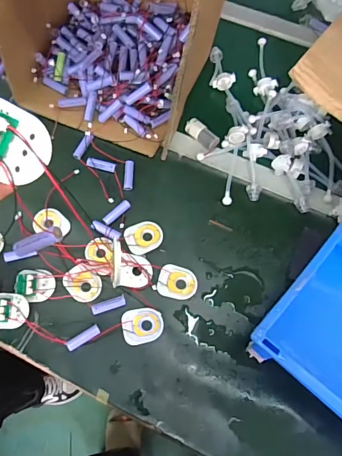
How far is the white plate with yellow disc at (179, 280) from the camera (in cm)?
59.6
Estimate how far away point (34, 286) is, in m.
0.59
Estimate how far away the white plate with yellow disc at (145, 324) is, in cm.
56.7
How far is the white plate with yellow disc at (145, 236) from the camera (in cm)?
62.4
